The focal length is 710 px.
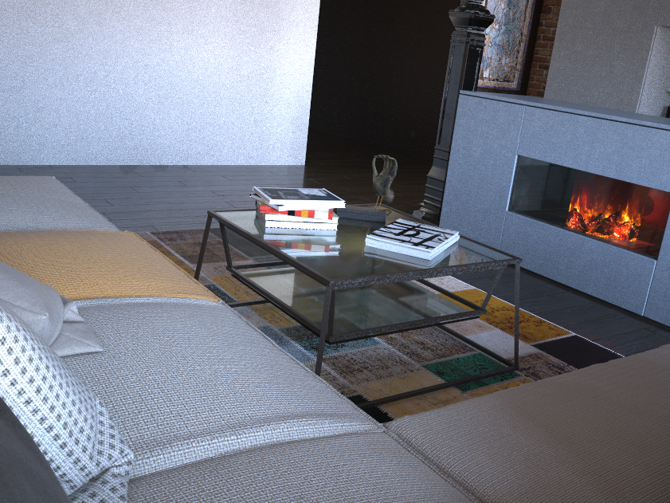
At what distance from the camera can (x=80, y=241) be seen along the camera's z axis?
1975mm

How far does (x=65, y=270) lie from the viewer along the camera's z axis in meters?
1.71

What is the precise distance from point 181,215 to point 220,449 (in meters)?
3.01

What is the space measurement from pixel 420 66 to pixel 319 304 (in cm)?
516

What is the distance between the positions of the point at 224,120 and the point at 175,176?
76cm

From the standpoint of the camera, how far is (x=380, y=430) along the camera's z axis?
4.09ft

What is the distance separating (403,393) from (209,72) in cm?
384

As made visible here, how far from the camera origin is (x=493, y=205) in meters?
3.77

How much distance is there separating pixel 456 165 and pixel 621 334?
1.47m

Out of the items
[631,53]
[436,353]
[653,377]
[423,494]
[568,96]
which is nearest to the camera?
[423,494]

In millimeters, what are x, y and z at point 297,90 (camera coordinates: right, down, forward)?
(-302, -1306, 5785)

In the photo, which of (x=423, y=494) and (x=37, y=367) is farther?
(x=423, y=494)

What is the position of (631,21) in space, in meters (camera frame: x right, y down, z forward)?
(2.32, -1.80, 5.51)

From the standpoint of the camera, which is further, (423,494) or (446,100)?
(446,100)

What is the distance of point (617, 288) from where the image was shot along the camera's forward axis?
3.18 metres

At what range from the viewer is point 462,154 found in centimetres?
394

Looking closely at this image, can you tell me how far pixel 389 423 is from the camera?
1276 mm

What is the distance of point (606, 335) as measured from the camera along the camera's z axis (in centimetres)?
285

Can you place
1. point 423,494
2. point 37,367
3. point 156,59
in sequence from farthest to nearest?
point 156,59 > point 423,494 > point 37,367

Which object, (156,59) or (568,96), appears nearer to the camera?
(156,59)

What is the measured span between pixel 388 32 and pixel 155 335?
21.3ft

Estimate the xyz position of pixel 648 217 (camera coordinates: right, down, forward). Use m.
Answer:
(1.37, -0.15, 3.06)

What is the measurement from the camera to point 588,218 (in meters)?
3.31
